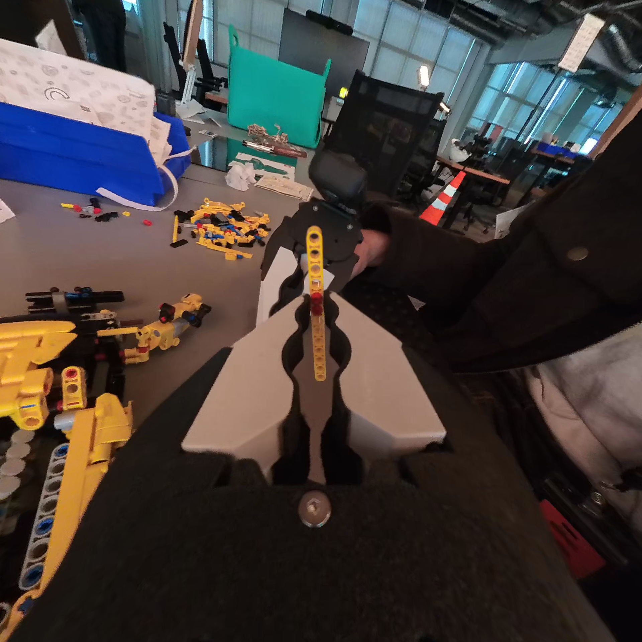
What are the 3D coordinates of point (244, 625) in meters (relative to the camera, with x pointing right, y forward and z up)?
(-0.011, 0.038, -0.042)

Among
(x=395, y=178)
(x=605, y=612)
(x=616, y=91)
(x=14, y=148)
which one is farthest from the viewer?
(x=616, y=91)

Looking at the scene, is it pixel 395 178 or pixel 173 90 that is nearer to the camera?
pixel 395 178

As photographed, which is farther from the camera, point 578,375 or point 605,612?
point 578,375

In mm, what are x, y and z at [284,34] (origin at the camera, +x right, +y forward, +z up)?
(-630, 4633, 4932)

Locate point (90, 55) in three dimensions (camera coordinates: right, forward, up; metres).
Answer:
(-2.896, 3.389, 3.347)

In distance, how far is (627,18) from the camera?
3.468 m

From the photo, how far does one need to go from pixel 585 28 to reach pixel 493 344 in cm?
376.4

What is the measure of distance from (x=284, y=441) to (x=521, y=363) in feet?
1.108

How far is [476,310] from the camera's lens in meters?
0.339

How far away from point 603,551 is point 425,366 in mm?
323

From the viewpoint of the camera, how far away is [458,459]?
0.062 meters

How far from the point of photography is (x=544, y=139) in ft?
13.764

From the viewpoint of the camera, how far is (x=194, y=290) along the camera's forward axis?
1.032 feet

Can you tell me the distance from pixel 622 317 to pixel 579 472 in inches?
6.72

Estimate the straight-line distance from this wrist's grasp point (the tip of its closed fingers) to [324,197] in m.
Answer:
0.125

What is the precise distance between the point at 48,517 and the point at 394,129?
1.390m

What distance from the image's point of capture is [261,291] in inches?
10.69

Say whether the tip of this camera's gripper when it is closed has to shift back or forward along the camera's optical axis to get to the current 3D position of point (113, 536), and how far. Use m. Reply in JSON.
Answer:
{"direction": "back", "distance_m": 0.103}

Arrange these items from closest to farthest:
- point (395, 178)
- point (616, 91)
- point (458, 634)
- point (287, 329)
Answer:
point (458, 634) → point (287, 329) → point (395, 178) → point (616, 91)

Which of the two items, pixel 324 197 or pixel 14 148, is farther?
pixel 14 148

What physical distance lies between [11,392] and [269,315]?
174 millimetres

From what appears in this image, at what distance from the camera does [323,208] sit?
10.92 inches

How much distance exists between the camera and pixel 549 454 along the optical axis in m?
0.309

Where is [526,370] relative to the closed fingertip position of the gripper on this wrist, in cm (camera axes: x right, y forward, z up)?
(28.3, 21.8, -8.2)

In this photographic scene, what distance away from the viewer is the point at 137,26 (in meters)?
4.685

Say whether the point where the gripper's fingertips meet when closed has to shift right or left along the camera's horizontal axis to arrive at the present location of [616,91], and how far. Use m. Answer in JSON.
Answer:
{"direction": "right", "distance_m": 5.006}
